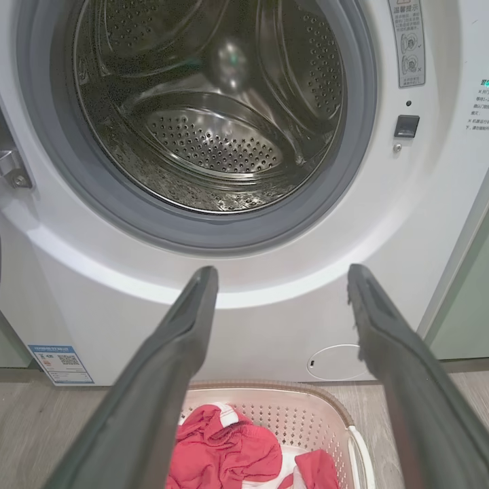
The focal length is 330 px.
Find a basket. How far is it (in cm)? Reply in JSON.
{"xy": [295, 409], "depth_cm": 48.8}
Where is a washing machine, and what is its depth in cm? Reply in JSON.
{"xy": [267, 140], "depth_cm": 39.6}
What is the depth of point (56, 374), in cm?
55.8
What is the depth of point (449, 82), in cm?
30.0
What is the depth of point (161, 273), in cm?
44.4
